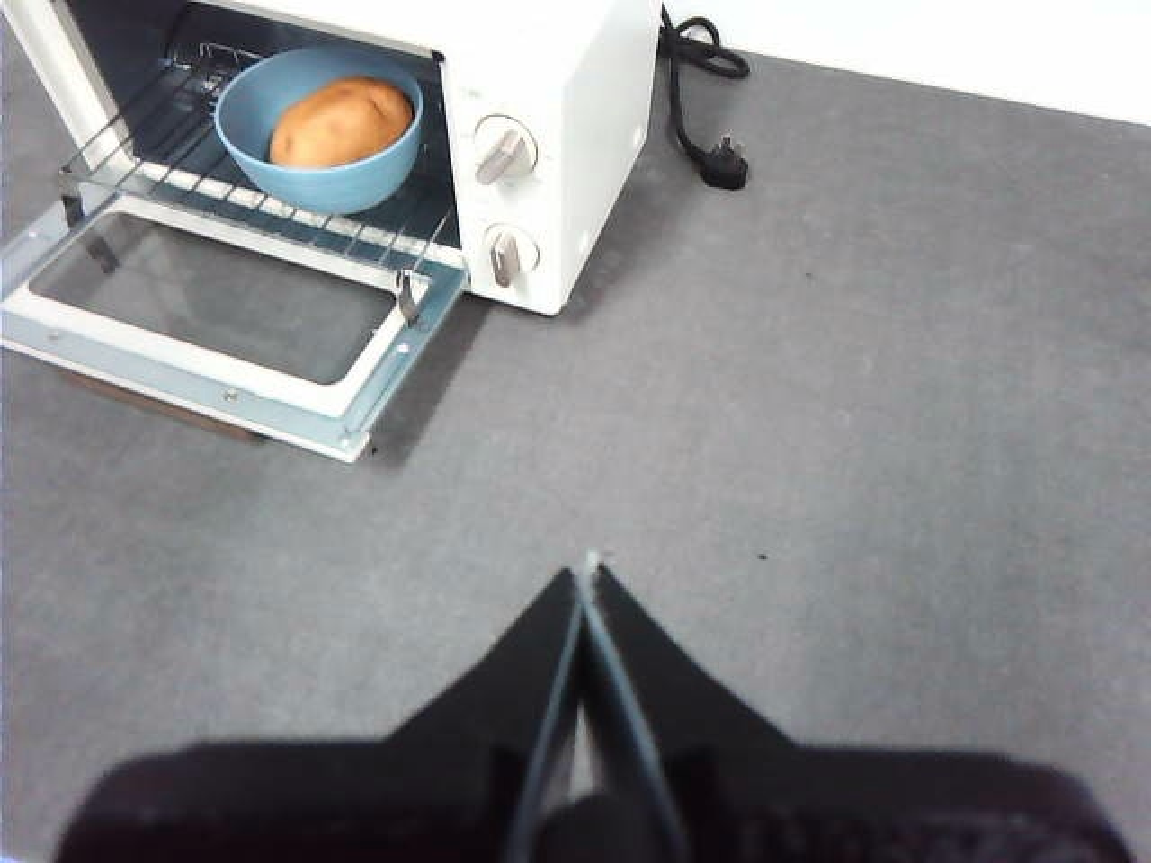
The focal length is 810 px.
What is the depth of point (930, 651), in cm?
45.7
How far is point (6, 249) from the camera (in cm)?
53.2
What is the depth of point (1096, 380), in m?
0.57
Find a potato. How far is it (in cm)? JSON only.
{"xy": [340, 121], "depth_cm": 47.2}
